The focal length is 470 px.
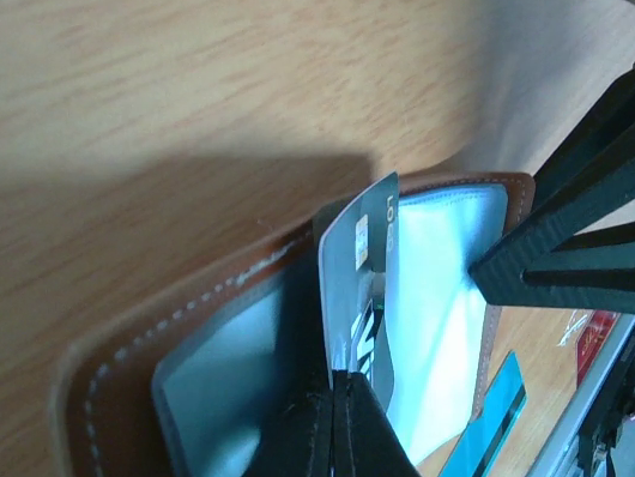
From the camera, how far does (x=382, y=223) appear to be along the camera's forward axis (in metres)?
0.101

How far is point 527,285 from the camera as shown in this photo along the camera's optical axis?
0.475ft

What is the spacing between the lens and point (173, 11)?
0.079 metres

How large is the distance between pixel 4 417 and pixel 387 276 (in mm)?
75

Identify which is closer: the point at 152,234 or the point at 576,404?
the point at 152,234

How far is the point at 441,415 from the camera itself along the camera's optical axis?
0.156 metres

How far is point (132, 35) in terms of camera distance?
7.6cm

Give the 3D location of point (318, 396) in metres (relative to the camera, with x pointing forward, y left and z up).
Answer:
(0.082, 0.000, -0.027)

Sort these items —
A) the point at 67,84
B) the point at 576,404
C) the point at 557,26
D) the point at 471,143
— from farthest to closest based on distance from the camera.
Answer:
the point at 576,404 → the point at 557,26 → the point at 471,143 → the point at 67,84

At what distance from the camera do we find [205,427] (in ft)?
0.272

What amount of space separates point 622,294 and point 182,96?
129mm

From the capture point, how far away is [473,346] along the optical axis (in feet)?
0.510

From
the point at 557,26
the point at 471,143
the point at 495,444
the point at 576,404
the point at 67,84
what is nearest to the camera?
the point at 67,84

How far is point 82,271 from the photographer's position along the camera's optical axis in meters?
0.079

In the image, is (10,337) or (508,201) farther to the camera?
(508,201)

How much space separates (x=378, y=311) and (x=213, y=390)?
0.138 ft

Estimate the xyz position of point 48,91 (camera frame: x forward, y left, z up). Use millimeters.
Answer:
(70, 40, 22)

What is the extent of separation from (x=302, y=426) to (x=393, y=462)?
16 millimetres

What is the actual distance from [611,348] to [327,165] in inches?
14.74

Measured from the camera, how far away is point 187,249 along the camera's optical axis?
9.2 cm

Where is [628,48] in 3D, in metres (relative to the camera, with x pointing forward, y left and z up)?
(0.243, -0.167, 0.102)

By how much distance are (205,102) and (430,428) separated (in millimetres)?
126

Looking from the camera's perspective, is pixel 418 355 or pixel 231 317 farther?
pixel 418 355
